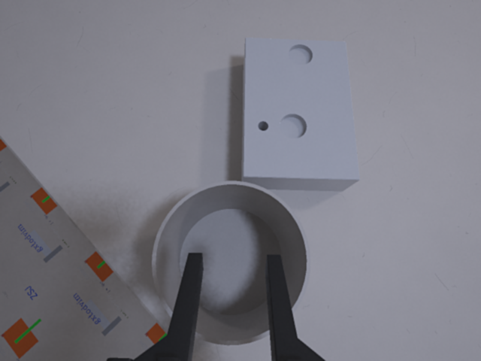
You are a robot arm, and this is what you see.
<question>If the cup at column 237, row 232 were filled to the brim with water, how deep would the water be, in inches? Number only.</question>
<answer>3</answer>
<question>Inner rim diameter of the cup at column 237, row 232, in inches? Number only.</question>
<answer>3</answer>
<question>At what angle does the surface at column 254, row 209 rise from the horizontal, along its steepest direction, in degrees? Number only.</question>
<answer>87</answer>
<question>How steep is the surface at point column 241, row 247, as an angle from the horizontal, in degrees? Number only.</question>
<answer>0</answer>
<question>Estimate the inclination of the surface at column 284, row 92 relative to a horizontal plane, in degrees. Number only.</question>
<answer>0</answer>
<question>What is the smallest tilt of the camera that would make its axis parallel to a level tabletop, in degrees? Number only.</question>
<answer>74</answer>
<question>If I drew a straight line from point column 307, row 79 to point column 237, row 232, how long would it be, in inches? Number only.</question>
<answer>5</answer>
